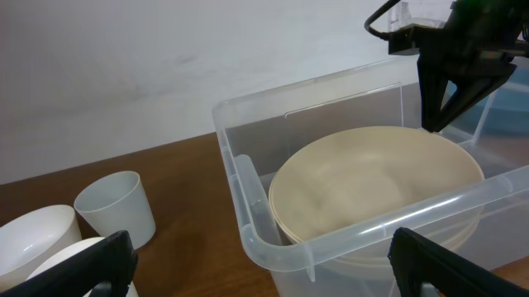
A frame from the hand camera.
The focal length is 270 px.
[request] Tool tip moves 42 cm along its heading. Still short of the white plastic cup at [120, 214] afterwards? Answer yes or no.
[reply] no
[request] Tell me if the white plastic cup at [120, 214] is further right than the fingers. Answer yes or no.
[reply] no
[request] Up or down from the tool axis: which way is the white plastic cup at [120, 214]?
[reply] down
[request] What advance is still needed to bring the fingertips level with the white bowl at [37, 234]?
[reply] 20.7 cm
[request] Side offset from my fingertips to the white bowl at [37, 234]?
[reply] left: 31.7 cm
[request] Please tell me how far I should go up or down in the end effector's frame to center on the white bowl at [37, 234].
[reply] down: 19.7 cm
